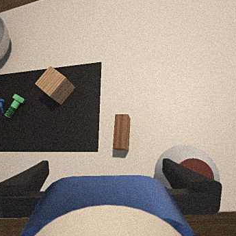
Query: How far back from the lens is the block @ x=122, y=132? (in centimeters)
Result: 34.9 centimetres
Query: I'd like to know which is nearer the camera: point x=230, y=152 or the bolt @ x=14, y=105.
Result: Point x=230, y=152
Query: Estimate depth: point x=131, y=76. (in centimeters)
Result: 41.4 centimetres
